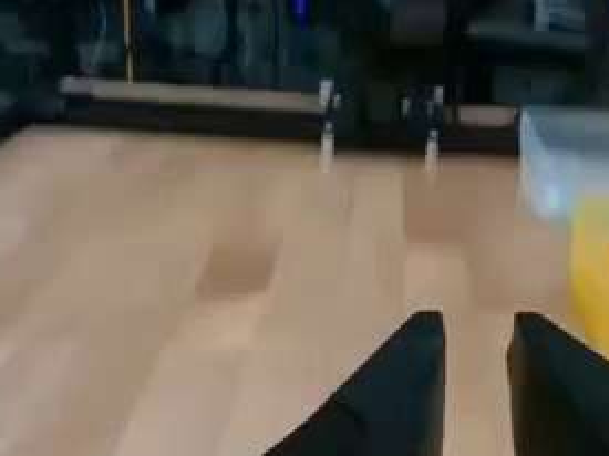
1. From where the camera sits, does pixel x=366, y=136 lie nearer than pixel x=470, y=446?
No
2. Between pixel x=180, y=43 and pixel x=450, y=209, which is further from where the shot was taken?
Pixel x=180, y=43
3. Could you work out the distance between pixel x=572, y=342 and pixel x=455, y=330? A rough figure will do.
About 0.37 meters
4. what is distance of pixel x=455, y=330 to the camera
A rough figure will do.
About 0.45 meters
